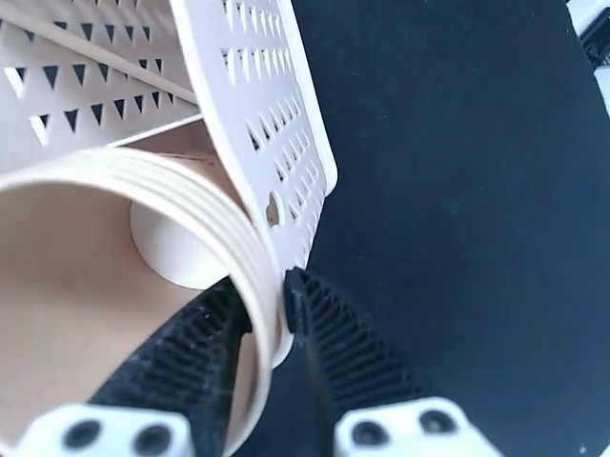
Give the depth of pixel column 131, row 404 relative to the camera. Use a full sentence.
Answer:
The range from the camera to pixel column 131, row 404 is 84mm.
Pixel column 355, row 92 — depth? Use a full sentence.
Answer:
From the lens, pixel column 355, row 92 is about 290mm away.
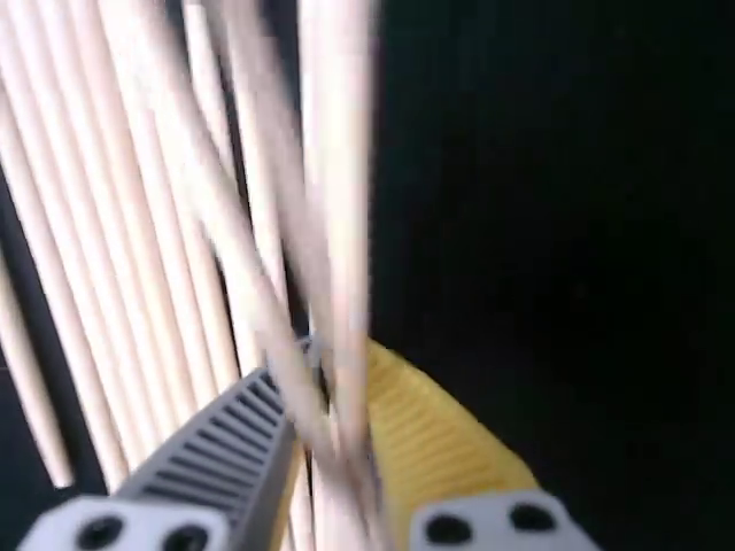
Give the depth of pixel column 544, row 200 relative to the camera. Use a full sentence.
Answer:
The range from the camera to pixel column 544, row 200 is 103mm.
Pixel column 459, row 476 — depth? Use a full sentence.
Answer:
From the lens, pixel column 459, row 476 is about 84mm away.
